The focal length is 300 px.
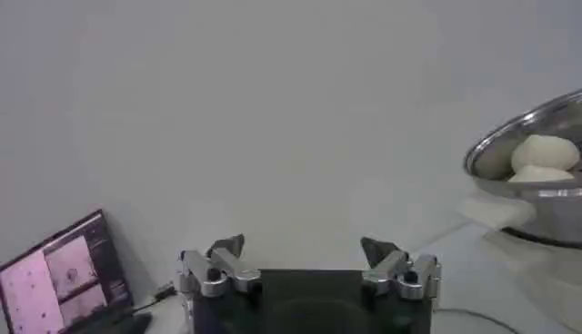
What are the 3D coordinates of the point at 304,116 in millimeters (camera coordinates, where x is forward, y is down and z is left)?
(674, -114, -34)

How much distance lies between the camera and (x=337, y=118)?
0.67 meters

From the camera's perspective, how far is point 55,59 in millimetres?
722

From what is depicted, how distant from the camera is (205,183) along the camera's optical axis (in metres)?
0.73

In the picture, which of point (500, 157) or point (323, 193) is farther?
point (323, 193)

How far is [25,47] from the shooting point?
72.5 cm

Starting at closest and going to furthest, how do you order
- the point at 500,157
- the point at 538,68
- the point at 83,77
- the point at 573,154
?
the point at 573,154 < the point at 500,157 < the point at 538,68 < the point at 83,77

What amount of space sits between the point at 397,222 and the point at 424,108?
265 mm

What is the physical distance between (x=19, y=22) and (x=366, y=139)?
867 mm

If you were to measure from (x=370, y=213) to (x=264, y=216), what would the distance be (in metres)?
0.25

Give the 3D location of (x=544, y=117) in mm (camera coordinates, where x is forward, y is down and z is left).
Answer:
(454, -76, -389)

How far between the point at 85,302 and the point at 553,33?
1209mm

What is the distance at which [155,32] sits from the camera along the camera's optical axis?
26.78 inches

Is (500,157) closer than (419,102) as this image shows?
Yes

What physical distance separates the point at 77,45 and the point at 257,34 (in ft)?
1.44

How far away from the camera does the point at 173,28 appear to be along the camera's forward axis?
0.67 meters

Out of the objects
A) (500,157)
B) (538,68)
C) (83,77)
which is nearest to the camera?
(500,157)

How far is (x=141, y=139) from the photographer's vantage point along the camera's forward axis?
28.88 inches

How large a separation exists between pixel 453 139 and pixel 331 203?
11.86 inches

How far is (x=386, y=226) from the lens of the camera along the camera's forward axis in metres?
0.70

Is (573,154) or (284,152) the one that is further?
(284,152)

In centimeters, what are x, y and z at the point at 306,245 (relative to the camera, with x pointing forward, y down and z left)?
(73.4, 19.2, -4.2)

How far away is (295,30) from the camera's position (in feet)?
2.11
